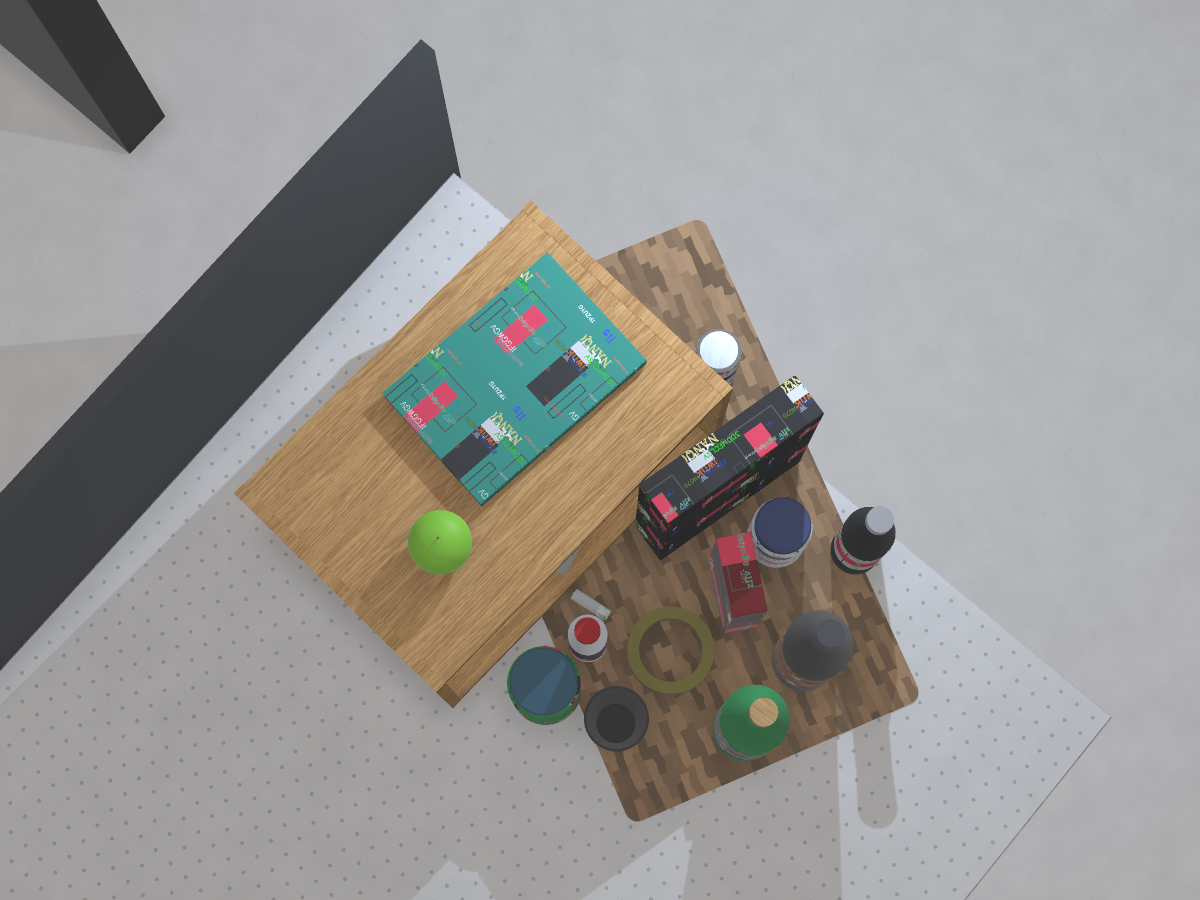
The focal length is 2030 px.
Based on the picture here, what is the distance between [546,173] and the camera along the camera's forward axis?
3.291 meters

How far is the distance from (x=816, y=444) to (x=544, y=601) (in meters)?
0.884

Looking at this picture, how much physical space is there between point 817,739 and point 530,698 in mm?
362

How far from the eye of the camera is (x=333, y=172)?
2.200m

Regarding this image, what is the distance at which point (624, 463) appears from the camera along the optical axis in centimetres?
223.3

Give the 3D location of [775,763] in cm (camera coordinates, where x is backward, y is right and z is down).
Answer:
(-242.1, 20.9, 37.4)

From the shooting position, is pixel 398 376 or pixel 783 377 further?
pixel 783 377

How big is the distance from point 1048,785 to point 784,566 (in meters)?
0.406

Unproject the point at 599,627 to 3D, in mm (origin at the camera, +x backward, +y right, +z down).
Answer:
(-2309, -1, 202)

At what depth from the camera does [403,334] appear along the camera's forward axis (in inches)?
89.06

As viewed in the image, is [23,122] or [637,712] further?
[23,122]

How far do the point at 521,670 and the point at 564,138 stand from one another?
1.242m

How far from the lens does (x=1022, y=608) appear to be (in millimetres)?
3152

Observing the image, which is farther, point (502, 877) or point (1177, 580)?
point (1177, 580)

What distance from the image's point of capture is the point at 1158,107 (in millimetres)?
3313

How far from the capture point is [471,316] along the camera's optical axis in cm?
226.6

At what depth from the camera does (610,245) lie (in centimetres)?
326.7
